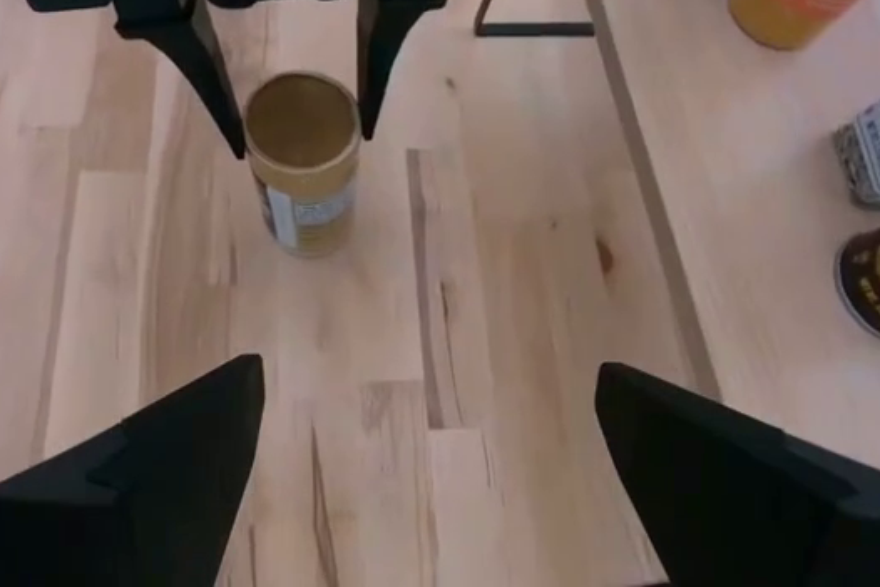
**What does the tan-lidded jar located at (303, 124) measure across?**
0.051 metres.

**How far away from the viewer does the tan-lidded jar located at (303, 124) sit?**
0.260 metres.

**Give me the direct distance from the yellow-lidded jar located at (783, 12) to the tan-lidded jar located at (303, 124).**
0.226 metres.

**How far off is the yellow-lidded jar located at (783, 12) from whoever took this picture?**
0.244 metres.

